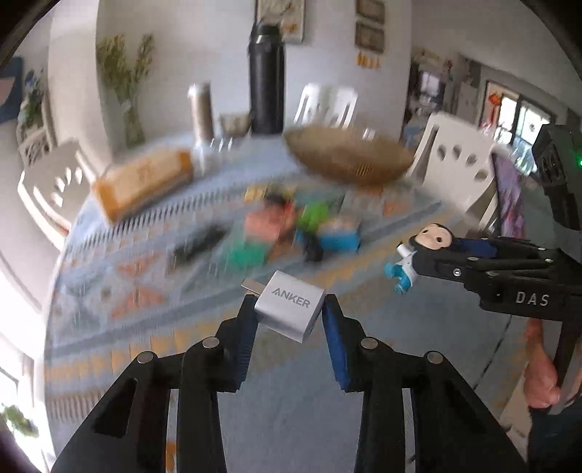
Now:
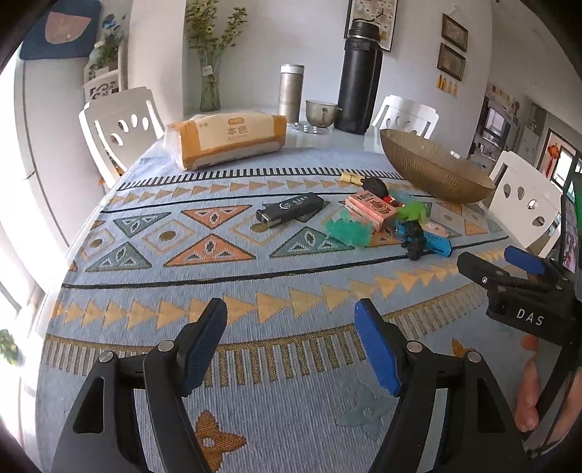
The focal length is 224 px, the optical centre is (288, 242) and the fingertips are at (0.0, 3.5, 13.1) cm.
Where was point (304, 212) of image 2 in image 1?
[209, 242]
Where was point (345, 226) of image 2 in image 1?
[241, 250]
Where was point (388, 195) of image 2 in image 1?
[290, 201]
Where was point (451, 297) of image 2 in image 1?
[358, 293]
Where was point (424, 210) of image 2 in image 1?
[332, 206]
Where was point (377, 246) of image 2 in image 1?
[278, 257]
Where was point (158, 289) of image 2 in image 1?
[107, 342]
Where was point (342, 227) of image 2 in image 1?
[238, 252]
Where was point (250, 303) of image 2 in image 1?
[170, 341]
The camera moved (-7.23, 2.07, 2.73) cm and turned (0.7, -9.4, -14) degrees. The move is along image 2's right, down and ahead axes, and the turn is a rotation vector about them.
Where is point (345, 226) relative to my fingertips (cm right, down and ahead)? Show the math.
In image 1: (241, 250)
Lens distortion: small
Without the rotation = (241, 250) rotated by (-0.7, 9.4, 14) degrees = (277, 246)
Disparity in x = 277 − 345 = -68 px
Pixels from centre = 277 − 288 = -11 px
Depth = (focal length × move right − pixels from centre × move ahead) ÷ disparity = (224 × (-7.23) − (-11) × 2.73) ÷ (-68) = (-1619.52 − (-30.03)) ÷ (-68) = -1589.49 ÷ (-68) = 23.4 cm
Right of the camera ≈ 6.1 cm
Down from the camera ≈ -1.8 cm
Offset = (right, down, depth) − fingertips = (6.1, -1.8, 23.4) − (0.0, 3.5, 13.1) = (6.1, -5.3, 10.3) cm
Between the fingers? no
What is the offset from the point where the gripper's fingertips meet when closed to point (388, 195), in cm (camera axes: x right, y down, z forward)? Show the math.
In image 1: (290, 201)
Lens distortion: too large to triangulate
Depth ≈ 28.7 cm
Right of the camera ≈ 14.0 cm
Down from the camera ≈ -6.7 cm
Offset = (right, down, depth) − fingertips = (14.0, -6.7, 28.7) − (0.0, 3.5, 13.1) = (14.0, -10.2, 15.6) cm
Between the fingers? no
